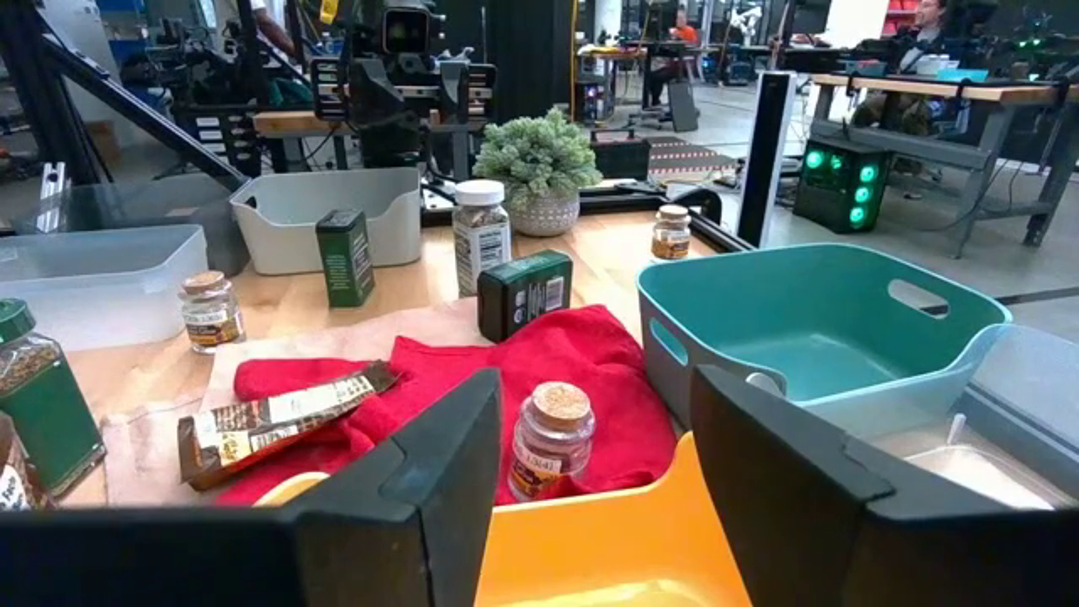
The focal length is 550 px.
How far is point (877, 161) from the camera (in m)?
3.490
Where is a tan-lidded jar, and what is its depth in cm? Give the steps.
Pixel: (557, 424)
Edge pixels: (547, 486), (560, 384)
Span in pixels = √((560 - 547)² + (486 - 384)²) = 103 px
Real span ≈ 5.2 cm
Distance from the camera = focal length × real span / span in pixels = 550 × 5.2 / 103 = 27.8 cm
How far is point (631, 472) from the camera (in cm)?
31.1
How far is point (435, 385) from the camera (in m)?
0.365
